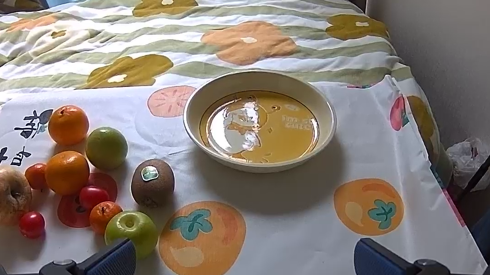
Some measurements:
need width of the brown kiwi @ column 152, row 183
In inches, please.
Approx. 1.9 inches.
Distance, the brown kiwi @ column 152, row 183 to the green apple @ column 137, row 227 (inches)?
Approx. 2.5 inches.
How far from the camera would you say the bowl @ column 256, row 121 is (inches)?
Approx. 18.6 inches.
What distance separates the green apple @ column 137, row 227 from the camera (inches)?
Approx. 12.2 inches.
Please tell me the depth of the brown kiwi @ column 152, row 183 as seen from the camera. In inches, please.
Approx. 14.1 inches.
